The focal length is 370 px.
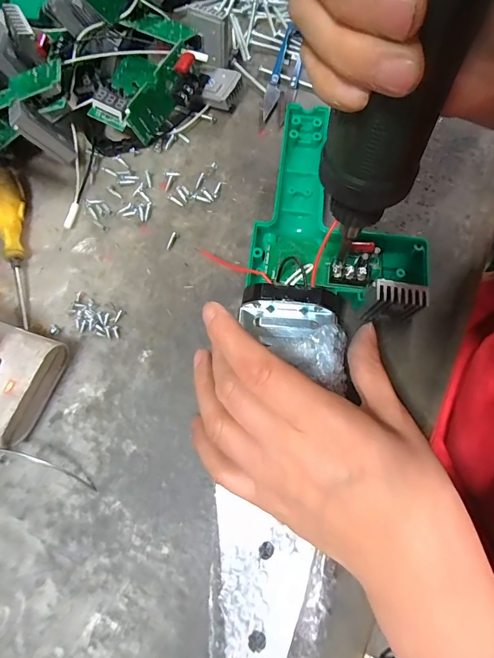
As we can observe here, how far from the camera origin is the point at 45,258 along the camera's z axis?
11.00 inches

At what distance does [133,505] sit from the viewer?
234mm

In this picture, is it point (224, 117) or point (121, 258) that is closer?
point (121, 258)

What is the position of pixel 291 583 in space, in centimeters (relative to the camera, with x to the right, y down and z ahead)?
(2.4, 12.6, 20.2)

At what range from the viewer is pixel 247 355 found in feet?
0.542

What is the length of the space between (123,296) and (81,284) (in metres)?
0.033

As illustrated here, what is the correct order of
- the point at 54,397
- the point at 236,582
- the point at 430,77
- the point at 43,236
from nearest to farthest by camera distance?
the point at 430,77, the point at 236,582, the point at 54,397, the point at 43,236

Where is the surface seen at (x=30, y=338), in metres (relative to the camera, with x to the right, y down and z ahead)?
(-0.131, 0.003, 0.237)

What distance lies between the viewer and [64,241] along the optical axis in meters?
0.283

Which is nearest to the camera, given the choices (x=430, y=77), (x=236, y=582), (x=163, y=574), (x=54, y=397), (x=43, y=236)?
(x=430, y=77)

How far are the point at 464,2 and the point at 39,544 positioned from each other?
0.317 m

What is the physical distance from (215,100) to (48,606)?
0.353 m

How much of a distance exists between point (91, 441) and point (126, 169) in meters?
0.206

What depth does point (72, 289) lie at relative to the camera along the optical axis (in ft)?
0.892

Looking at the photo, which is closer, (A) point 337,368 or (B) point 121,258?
(A) point 337,368

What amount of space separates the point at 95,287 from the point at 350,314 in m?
0.183

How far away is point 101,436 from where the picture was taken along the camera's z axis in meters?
0.245

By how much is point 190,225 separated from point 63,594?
0.234 m

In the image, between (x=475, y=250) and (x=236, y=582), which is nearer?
(x=236, y=582)

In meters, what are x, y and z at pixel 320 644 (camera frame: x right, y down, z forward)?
(0.038, 0.153, 0.202)

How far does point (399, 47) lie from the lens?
8.9 centimetres

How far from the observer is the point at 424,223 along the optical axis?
26.5 centimetres

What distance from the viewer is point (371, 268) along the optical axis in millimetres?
240
